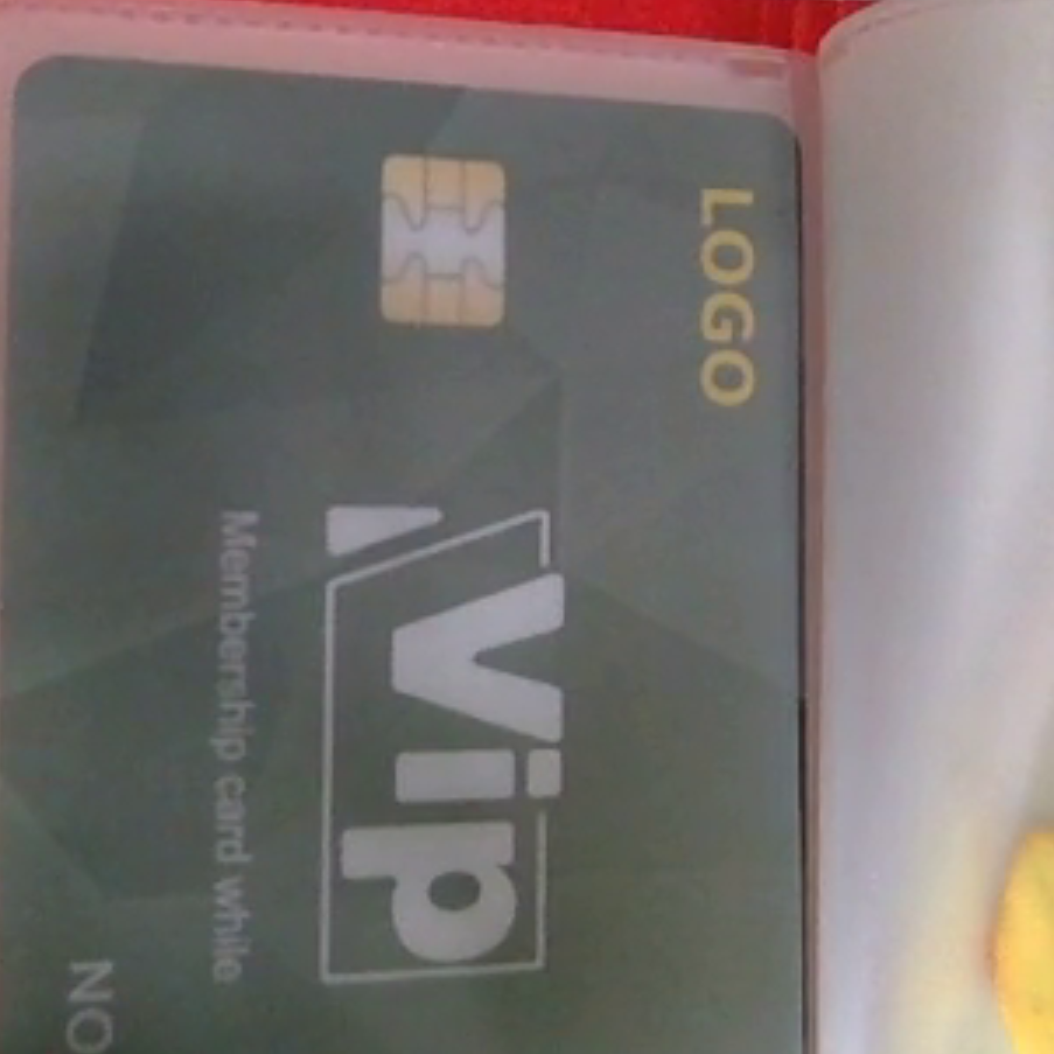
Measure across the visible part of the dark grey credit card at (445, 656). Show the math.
Physical size ≈ 5.3 cm
Endpoints: (1, 656), (800, 656)
Size in the image = 800 − 1 = 799 px
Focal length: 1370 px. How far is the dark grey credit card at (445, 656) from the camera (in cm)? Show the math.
Distance from the camera = focal length × physical size ÷ size in the image = 1370 × 5.3 ÷ 799 = 9.1 cm
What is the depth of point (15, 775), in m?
0.08
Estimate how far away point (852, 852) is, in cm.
9.2
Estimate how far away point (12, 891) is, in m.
0.08
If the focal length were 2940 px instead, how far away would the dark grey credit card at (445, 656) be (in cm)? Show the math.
Distance from the camera = focal length × physical size ÷ size in the image = 2940 × 5.3 ÷ 799 = 19.5 cm
